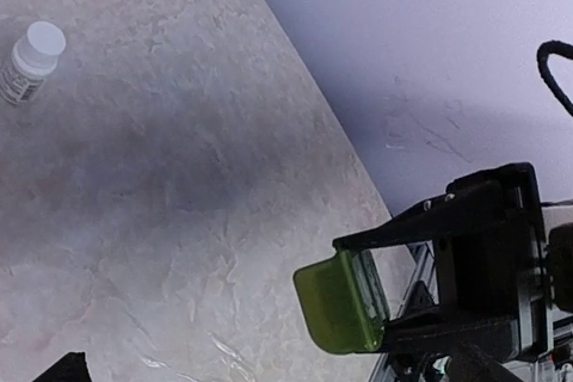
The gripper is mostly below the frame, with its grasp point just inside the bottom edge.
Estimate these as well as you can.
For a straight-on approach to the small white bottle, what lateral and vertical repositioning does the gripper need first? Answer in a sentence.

Before approaching the small white bottle, the arm must first move 147 mm to the left and 48 mm up.

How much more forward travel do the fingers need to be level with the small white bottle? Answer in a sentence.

Ignoring sideways offset, the small white bottle is ahead of the fingertips along the approach axis by 179 mm.

